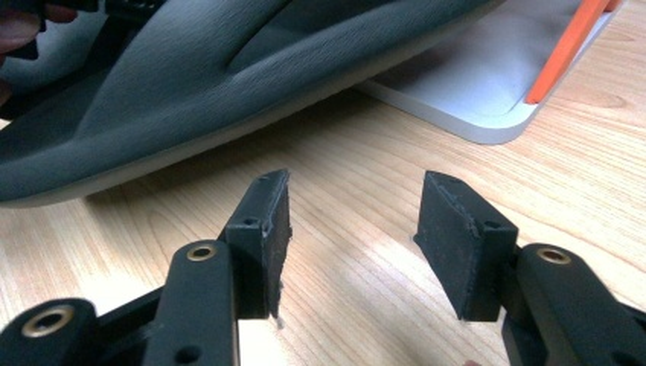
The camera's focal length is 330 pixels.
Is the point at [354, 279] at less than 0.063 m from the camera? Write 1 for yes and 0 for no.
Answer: 0
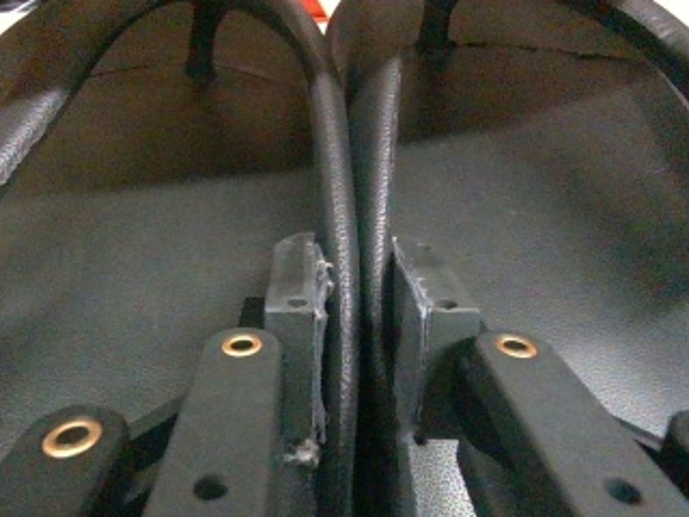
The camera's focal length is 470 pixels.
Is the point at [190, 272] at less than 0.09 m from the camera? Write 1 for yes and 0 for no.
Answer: 0
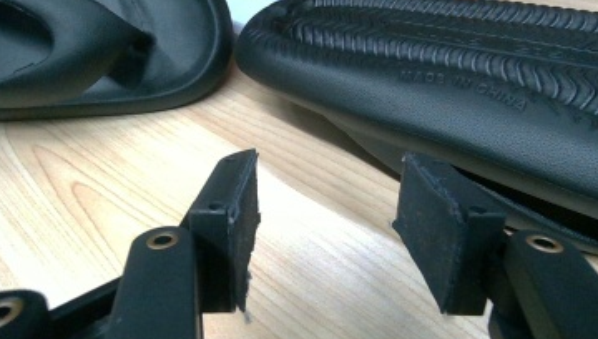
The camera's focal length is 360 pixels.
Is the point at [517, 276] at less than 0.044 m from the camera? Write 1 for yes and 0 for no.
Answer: 0
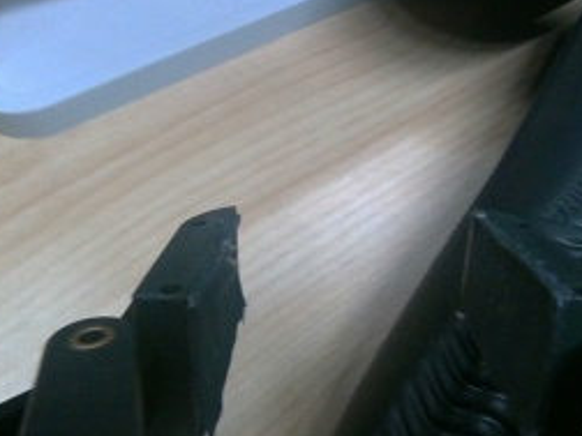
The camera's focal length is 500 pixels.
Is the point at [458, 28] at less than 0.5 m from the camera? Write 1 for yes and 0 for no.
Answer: 1
